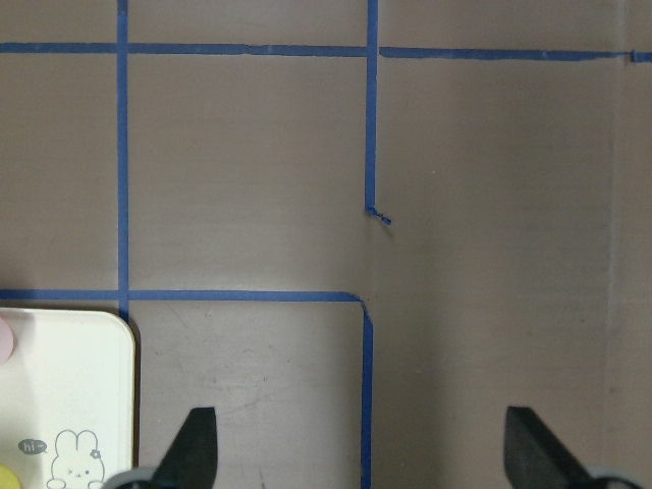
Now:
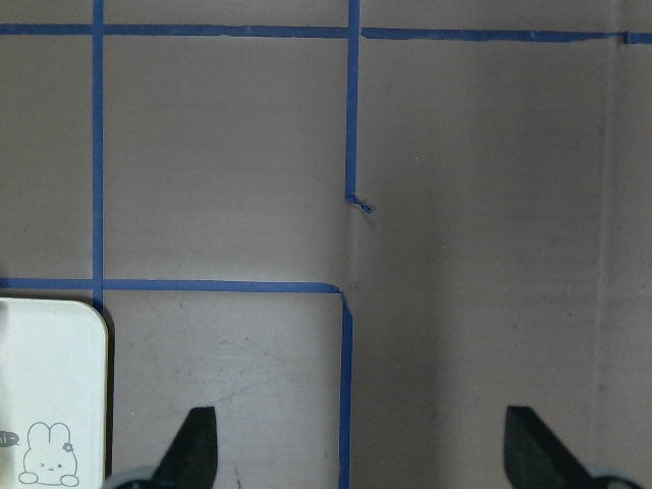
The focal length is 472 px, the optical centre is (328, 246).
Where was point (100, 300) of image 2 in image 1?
[126, 310]
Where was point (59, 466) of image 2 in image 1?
[87, 472]
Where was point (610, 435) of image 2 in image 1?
[620, 436]
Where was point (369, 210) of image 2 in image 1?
[388, 222]
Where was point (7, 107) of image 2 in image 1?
[35, 123]
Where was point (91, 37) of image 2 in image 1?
[115, 55]
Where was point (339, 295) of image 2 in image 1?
[360, 304]
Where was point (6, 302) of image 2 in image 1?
[33, 313]
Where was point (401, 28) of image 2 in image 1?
[418, 46]
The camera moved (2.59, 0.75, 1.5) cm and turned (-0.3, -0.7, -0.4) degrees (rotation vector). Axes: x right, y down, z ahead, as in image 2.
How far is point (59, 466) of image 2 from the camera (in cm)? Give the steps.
In image 1: (87, 472)
Lens distortion: small
Corrected for the turn = (87, 472) rotated by (0.3, 0.7, 0.4) degrees = (93, 466)
Shift in x = 93 - 59 = 34 px
Pixels from centre = 93 - 328 = -235 px
Depth = (focal length * move right - pixels from centre * move ahead) / shift = (472 * 2.59 - (-235) * 1.5) / 34 = (1222.48 - (-352.5)) / 34 = 1574.98 / 34 = 46.3 cm
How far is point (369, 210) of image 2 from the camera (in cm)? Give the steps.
In image 1: (388, 222)
Lens distortion: small
Corrected for the turn = (388, 222) rotated by (0.3, 0.7, 0.4) degrees = (394, 220)
Shift in x = 394 - 369 = 25 px
Pixels from centre = 394 - 328 = 66 px
Depth = (focal length * move right - pixels from centre * move ahead) / shift = (472 * 2.59 - 66 * 1.5) / 25 = (1222.48 - 99) / 25 = 1123.48 / 25 = 44.9 cm
